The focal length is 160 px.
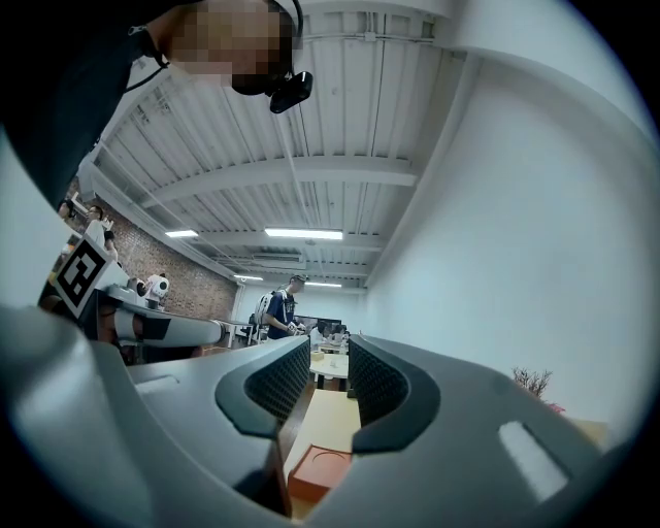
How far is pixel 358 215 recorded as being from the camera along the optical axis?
2839mm

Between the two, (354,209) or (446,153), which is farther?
(354,209)

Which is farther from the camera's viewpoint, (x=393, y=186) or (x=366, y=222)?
(x=366, y=222)

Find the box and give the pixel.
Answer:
(320, 473)

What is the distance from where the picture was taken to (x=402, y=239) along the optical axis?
8.101 feet

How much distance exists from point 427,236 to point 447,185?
652mm

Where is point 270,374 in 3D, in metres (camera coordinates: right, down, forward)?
(-0.028, 0.053, 0.060)

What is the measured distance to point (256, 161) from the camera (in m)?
1.864

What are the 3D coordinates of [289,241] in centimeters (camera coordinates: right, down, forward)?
(-93.5, -42.7, 342.1)

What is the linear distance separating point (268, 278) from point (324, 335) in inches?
118.51

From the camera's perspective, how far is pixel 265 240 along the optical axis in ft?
11.312

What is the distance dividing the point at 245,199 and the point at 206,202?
0.968m

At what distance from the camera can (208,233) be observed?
3.544 meters

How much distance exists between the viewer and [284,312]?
2055 mm

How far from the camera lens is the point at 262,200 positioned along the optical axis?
8.413 feet

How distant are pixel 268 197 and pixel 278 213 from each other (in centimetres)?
46.5

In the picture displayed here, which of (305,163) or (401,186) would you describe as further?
(401,186)

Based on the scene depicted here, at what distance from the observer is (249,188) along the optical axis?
228.4cm
